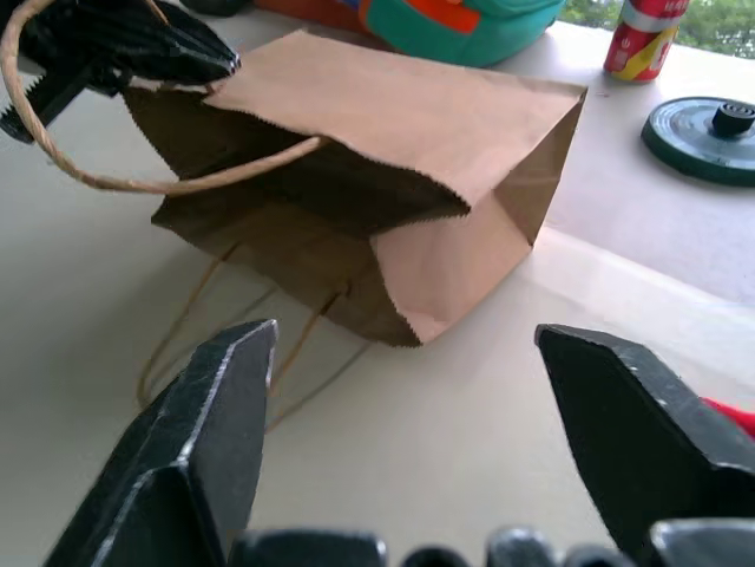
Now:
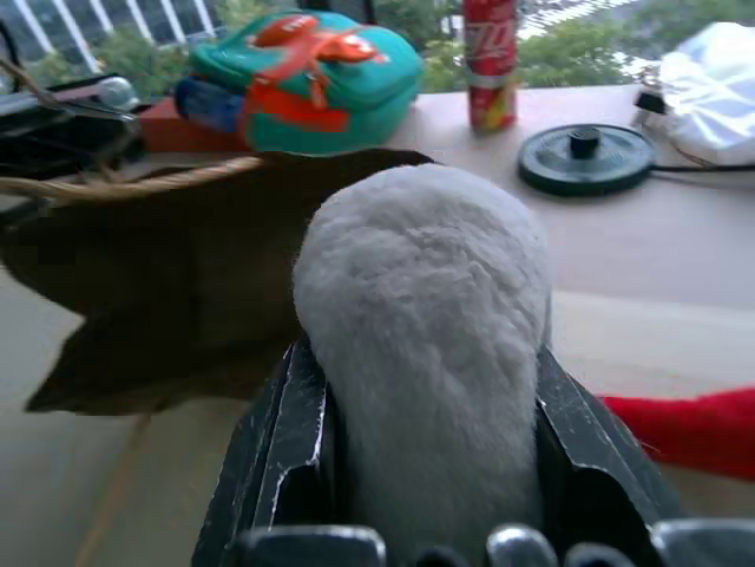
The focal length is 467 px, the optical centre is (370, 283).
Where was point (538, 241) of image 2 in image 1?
moved
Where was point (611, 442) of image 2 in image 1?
on the gripper
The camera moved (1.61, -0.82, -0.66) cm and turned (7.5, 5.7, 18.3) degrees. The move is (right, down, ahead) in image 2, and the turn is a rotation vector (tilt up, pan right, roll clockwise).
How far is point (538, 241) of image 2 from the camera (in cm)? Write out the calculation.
Same point in image 1: it moved, so can't triangulate
Estimated depth ≈ 7.6 cm
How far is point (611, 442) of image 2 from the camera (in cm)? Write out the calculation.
Same point in image 1: it moves with the camera, so can't triangulate
Estimated depth ≈ 5.9 cm
